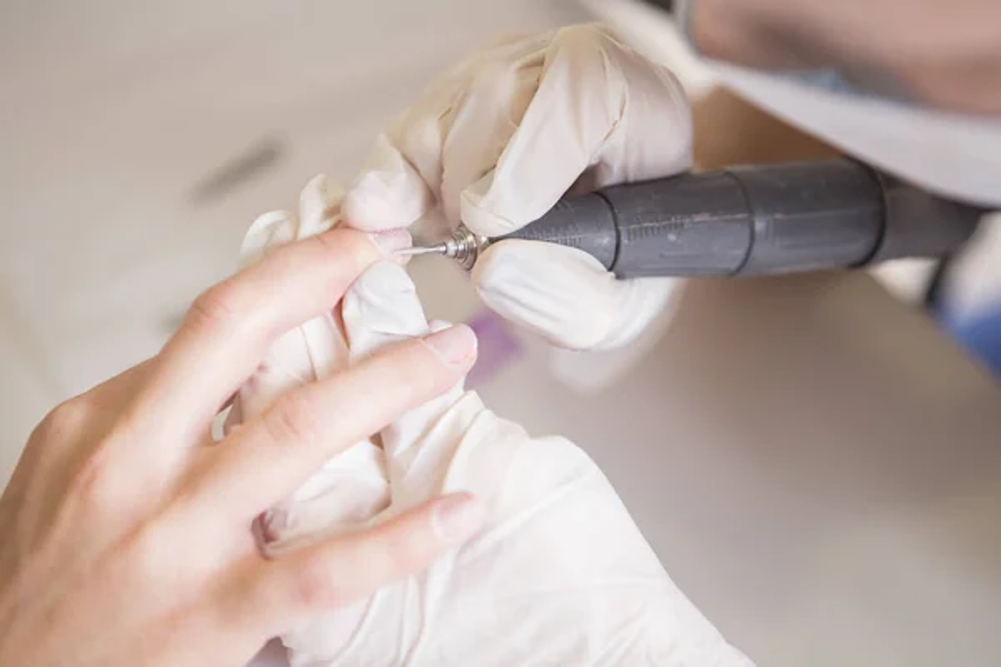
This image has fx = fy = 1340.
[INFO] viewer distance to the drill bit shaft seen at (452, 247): 33.2cm
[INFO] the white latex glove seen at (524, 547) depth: 31.4cm
